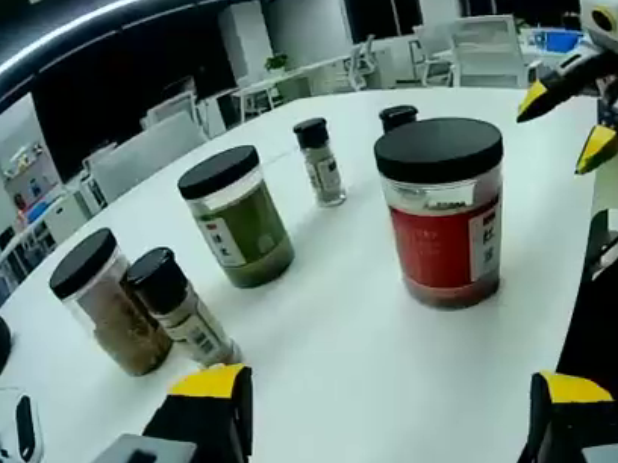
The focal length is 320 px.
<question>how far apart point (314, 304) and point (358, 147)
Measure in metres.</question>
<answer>0.372</answer>
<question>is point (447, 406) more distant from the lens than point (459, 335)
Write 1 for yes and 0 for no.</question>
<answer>0</answer>
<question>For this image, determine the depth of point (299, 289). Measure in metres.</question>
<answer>0.295</answer>
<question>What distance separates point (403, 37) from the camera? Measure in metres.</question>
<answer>3.942</answer>
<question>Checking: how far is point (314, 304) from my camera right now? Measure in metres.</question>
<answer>0.272</answer>
